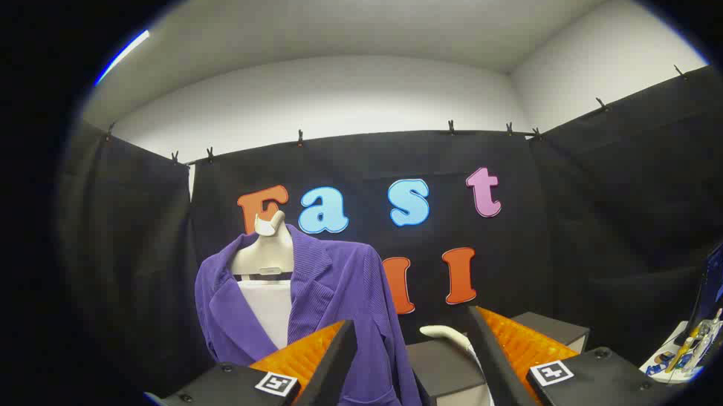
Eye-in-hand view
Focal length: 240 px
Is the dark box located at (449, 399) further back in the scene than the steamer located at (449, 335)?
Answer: No
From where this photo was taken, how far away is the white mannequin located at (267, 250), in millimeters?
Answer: 535
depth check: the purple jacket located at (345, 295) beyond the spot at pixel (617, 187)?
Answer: No
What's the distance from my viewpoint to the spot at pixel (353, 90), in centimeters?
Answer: 226.9
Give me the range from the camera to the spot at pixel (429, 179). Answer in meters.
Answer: 1.402
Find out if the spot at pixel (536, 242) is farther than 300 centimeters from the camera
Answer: No
